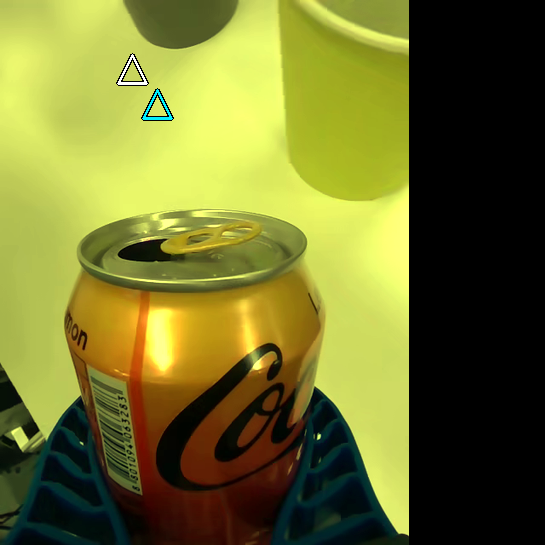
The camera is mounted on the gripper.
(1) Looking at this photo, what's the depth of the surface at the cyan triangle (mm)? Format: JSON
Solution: {"answer_mm": 465}
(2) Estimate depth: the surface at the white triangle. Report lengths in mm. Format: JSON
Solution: {"answer_mm": 489}
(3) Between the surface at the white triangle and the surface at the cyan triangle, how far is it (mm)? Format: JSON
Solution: {"answer_mm": 81}
